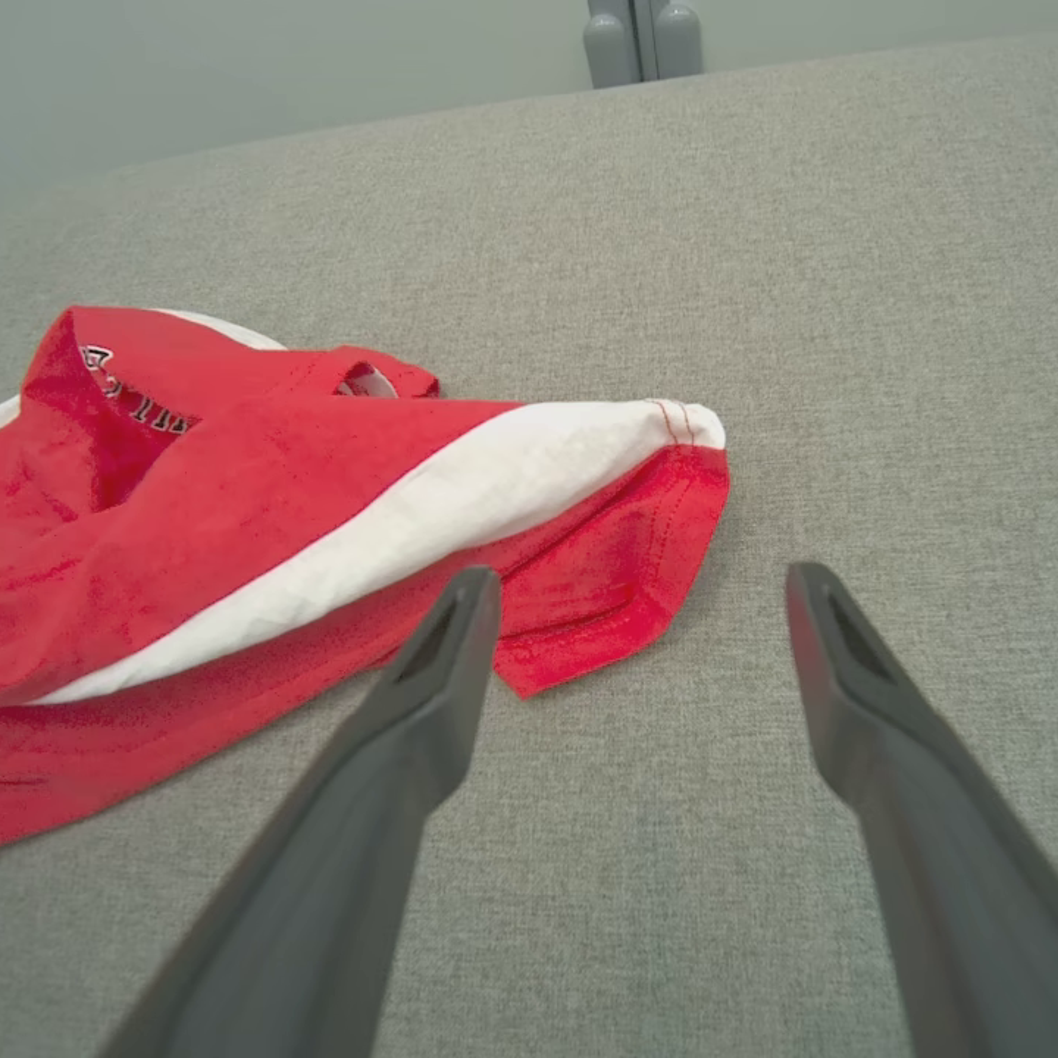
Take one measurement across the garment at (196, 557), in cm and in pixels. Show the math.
Real size ≈ 15.1 cm
Endpoints: (125, 309), (247, 732)
Apparent size = √((247 - 125)² + (732 - 309)²) = 440 px
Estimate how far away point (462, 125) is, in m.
0.38
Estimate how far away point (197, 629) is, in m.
0.20
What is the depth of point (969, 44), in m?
0.35
